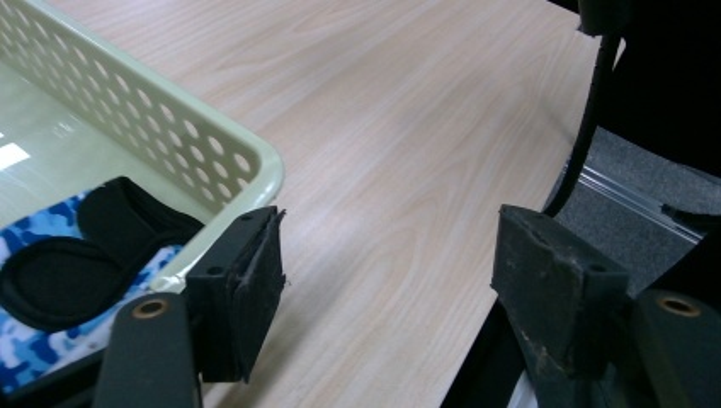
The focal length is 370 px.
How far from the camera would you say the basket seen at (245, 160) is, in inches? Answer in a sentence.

In this image, the depth of the basket seen at (245, 160) is roughly 6.0 inches.

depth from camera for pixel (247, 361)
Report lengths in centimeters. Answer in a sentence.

The camera sees pixel (247, 361) at a depth of 7.5 centimeters.

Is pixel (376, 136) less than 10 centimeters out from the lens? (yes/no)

no

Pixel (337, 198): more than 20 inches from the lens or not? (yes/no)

no

